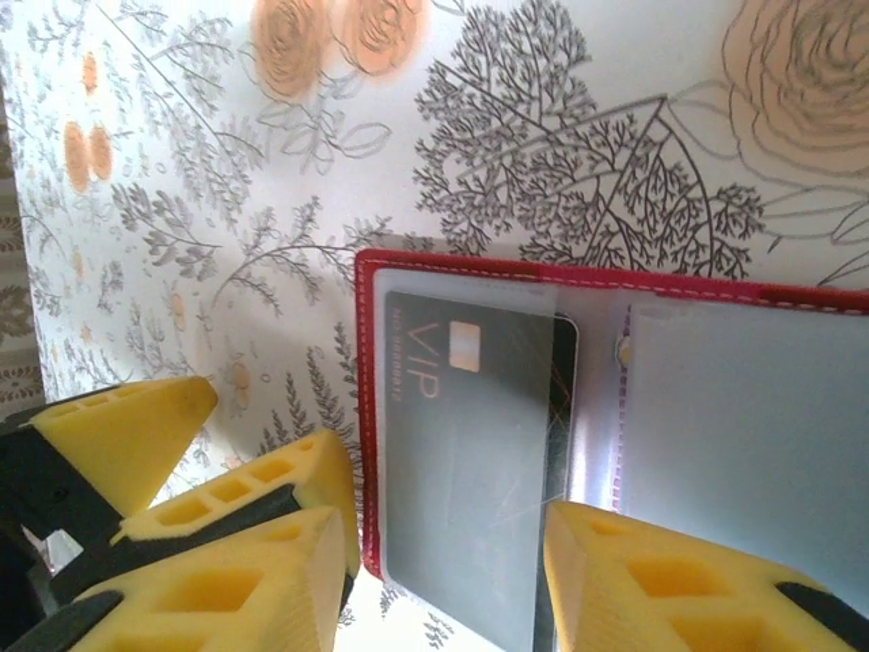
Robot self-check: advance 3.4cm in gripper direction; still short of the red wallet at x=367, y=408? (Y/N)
Y
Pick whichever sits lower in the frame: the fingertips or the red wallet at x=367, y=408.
The fingertips
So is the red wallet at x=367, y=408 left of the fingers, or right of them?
Left
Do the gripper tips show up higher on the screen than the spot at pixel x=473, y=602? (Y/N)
Y
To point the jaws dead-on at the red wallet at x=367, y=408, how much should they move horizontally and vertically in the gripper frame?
Left by 2.3cm / down by 2.0cm
